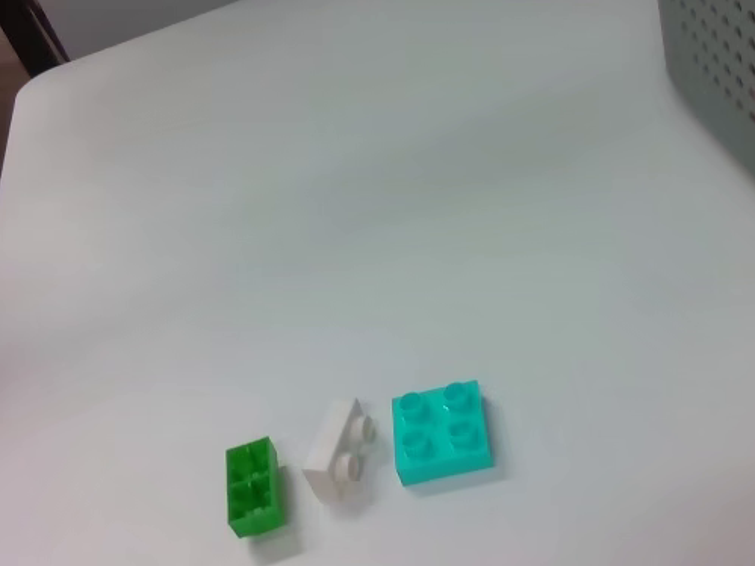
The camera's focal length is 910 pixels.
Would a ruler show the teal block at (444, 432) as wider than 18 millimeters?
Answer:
Yes.
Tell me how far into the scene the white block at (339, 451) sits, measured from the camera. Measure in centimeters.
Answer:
It's about 31.1 centimeters away.
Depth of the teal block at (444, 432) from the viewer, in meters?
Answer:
Close to 0.311 meters.
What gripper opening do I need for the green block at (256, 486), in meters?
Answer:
I'd say 0.019 meters.
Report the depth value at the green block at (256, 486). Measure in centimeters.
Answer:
About 31.2 centimeters.
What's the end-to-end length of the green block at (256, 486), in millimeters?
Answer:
around 32 millimeters
